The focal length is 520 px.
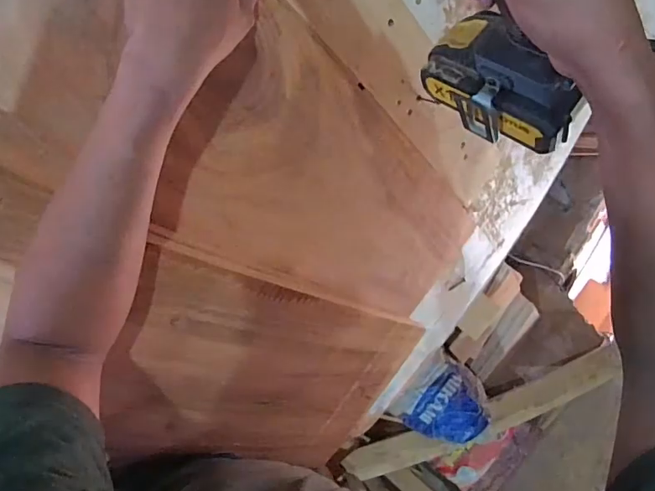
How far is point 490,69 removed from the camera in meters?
0.284

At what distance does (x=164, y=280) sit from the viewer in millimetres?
438

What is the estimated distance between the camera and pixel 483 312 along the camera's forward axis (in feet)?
6.478

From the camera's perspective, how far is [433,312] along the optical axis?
2.851 ft

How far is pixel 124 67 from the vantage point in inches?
12.08

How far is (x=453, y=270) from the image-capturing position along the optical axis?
2.740ft

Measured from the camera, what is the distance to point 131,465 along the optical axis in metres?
0.535

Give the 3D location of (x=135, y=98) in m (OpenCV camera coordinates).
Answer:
(-0.123, -0.093, 0.305)

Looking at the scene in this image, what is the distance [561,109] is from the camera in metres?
0.270

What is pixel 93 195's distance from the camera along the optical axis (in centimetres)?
31.4
